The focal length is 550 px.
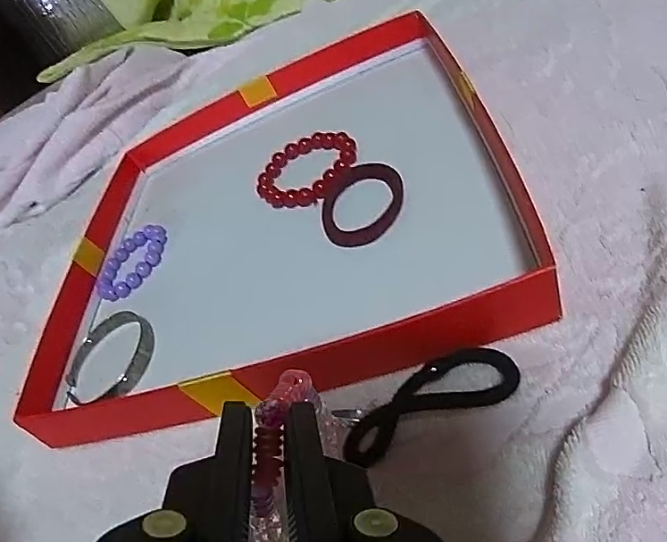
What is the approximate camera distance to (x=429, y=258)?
23.7cm

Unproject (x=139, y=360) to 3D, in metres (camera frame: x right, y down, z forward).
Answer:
(-0.098, 0.046, 0.267)

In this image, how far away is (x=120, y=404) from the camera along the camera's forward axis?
22.2 centimetres

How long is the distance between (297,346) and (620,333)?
133 mm

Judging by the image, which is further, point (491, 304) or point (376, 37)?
point (376, 37)

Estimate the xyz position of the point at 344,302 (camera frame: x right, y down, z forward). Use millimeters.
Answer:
(5, 14, 242)

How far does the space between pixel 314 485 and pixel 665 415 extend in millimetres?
127

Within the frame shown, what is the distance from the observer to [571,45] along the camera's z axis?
311 millimetres

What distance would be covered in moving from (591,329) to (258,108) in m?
0.305

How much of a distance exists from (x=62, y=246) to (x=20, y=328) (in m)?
0.084

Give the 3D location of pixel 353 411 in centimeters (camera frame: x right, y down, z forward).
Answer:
(0.8, 5.3, 20.2)

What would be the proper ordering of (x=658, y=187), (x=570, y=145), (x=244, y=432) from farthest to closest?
(x=570, y=145) > (x=658, y=187) > (x=244, y=432)

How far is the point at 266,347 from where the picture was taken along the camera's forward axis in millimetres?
244

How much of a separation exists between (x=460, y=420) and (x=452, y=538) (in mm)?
43

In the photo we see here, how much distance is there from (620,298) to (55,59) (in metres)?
1.147

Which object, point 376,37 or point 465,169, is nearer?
point 465,169

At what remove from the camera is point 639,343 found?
165 millimetres

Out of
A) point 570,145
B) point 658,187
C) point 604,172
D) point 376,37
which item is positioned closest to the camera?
point 658,187

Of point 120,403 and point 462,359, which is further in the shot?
point 120,403

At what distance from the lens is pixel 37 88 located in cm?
100.0

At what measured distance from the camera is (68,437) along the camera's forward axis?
0.814ft

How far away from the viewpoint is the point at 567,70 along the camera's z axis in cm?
29.6

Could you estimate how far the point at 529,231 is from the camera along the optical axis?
0.710 ft
